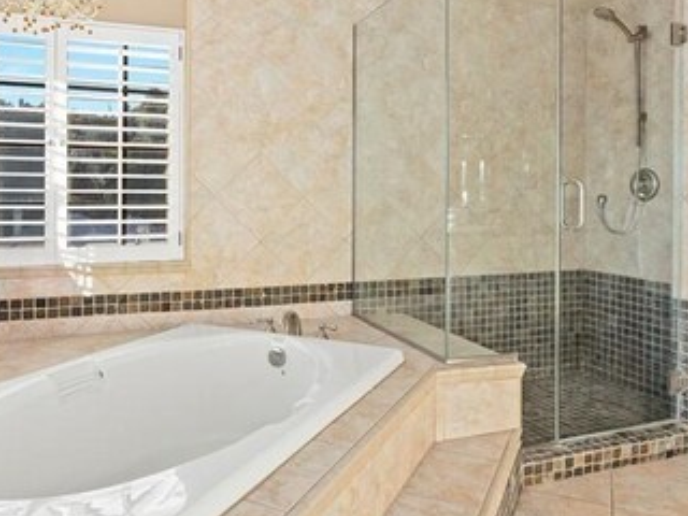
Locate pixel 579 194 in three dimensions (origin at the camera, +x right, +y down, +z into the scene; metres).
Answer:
(1.19, -0.33, 3.19)

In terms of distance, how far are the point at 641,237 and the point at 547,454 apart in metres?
1.23

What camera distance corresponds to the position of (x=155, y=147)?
2.91 meters

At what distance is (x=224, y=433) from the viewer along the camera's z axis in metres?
2.49

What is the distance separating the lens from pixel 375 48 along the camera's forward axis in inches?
125

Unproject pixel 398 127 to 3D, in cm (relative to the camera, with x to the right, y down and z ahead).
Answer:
(27, -65, 307)

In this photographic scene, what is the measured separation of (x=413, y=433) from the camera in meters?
2.17

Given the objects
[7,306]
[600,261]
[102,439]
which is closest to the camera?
[102,439]

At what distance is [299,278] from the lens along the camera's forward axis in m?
3.26

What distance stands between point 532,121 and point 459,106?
0.45 m

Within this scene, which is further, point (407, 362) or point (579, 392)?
point (579, 392)

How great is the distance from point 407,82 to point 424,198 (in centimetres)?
57

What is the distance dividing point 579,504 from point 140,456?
1651 mm

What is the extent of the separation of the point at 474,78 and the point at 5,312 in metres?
2.38

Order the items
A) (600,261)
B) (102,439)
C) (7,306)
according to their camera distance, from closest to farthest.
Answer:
1. (102,439)
2. (7,306)
3. (600,261)

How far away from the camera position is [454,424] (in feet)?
8.02

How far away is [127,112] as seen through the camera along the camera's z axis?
285cm

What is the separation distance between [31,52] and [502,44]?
2.18m

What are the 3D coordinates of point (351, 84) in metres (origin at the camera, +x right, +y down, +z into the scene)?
(0.04, -0.93, 3.27)

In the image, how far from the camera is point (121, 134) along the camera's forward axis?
284 centimetres

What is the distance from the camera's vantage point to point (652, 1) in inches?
113

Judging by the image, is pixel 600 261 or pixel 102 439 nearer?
pixel 102 439

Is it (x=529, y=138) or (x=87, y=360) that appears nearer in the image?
(x=87, y=360)
